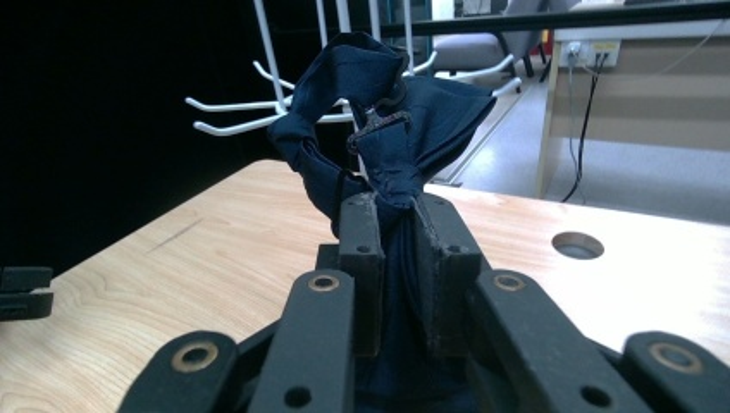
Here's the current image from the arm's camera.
the point at x=562, y=172 distance from lens - 1.62 m
the point at x=68, y=38/the point at x=85, y=362 farther from lens - the point at x=68, y=38
estimated depth of the point at x=498, y=49 - 3.01 m
the point at x=531, y=159/the point at x=207, y=238 closer to camera - the point at x=207, y=238
Euclidean the point at x=498, y=49–the point at x=85, y=362 - 3.32 m
the point at x=687, y=181 distance from viewpoint - 1.59 m
